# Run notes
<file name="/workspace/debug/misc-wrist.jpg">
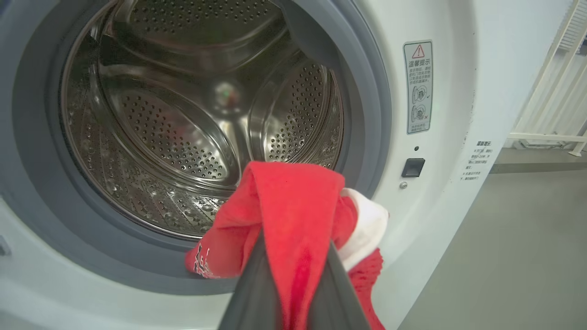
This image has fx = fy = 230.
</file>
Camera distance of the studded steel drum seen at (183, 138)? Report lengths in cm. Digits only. 49.7
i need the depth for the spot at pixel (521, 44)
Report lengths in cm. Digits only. 17.8
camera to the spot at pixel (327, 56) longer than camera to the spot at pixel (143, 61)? No
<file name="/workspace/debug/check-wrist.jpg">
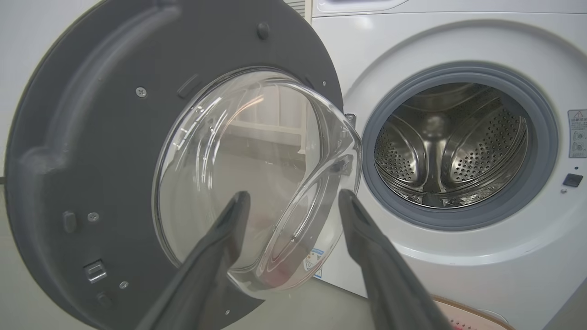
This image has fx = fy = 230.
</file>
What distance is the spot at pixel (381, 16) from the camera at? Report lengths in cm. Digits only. 39.5
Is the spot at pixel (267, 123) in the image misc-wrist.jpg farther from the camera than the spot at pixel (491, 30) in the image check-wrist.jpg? Yes
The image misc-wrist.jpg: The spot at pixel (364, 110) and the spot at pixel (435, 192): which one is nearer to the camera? spot at pixel (364, 110)
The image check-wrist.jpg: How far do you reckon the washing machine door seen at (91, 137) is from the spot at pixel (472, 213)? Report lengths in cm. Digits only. 60.0
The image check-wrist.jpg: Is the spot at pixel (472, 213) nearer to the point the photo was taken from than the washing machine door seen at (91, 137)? No
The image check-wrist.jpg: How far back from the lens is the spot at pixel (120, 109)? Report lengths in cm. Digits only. 15.7
